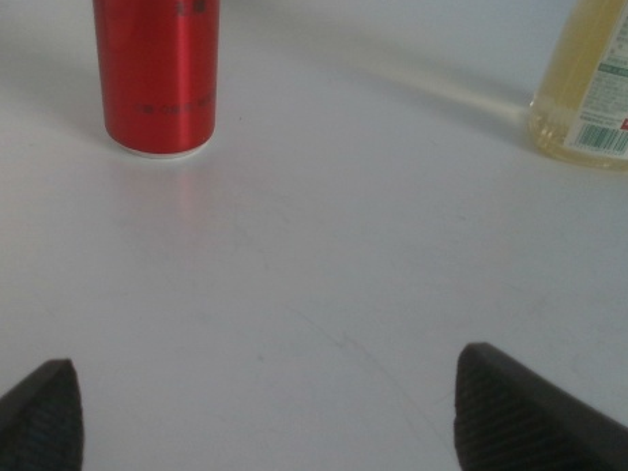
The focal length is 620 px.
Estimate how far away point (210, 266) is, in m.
0.26
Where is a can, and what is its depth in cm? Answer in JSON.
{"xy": [157, 70], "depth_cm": 28.9}
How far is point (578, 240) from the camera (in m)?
0.30
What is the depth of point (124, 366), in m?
0.22
